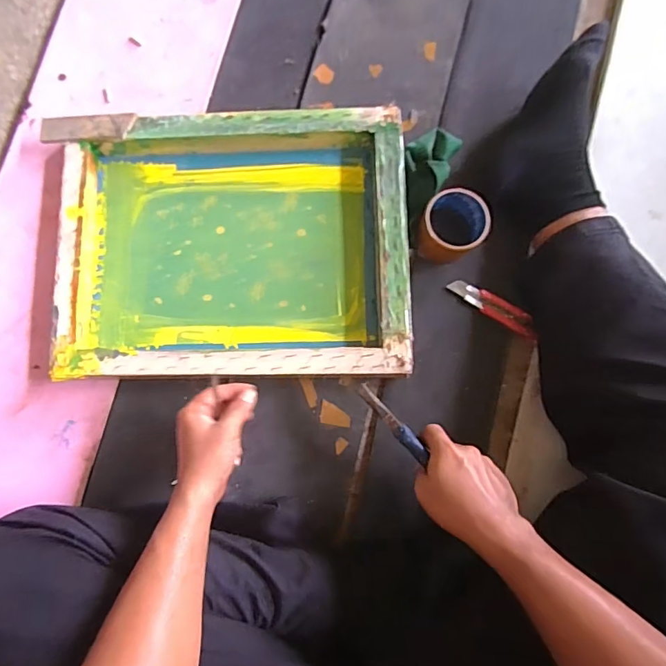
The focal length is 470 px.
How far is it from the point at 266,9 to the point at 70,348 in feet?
1.937

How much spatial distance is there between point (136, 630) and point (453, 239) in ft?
1.867

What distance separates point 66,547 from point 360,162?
609mm

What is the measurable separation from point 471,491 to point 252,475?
0.266 m

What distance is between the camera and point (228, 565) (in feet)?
1.574

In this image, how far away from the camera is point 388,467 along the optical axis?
1.982 ft

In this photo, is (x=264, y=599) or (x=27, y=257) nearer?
(x=264, y=599)

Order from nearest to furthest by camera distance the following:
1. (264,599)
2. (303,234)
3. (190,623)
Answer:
(190,623) < (264,599) < (303,234)

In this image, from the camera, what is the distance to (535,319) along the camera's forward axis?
2.056 ft

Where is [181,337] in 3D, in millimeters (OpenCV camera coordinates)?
(-212, 8, 629)

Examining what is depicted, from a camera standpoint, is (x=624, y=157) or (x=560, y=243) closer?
(x=560, y=243)

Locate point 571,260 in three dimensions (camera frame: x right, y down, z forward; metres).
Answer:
(0.281, -0.083, 0.626)

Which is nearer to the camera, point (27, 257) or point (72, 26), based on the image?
point (27, 257)

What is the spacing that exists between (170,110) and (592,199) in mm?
588

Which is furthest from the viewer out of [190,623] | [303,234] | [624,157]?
[624,157]

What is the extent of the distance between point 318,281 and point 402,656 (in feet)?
1.532

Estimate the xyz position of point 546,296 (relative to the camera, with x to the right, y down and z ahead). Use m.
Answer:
(0.256, -0.040, 0.627)

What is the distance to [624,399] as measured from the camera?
532mm

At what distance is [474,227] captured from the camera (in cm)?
65.9

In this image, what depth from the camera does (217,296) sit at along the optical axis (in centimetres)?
64.6

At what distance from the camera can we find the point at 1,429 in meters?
0.566

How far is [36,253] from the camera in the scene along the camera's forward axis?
0.637 m

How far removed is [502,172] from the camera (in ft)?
2.201
